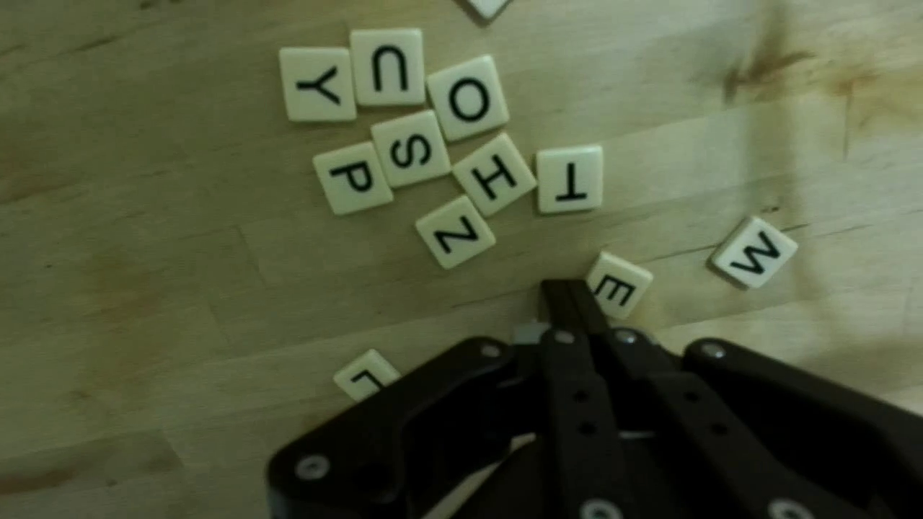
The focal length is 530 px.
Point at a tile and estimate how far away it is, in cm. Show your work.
Location: (466, 91)
Edges: (457, 65), (479, 133)
Apparent span = sqrt((479 - 457)**2 + (133 - 65)**2) = 71 px
Actual span ~ 1.9 cm
Depth = focal length * actual span / apparent span = 530 * 1.9 / 71 = 14.2 cm
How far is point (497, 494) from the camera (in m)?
0.083
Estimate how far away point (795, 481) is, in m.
0.074
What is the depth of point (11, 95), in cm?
14.6
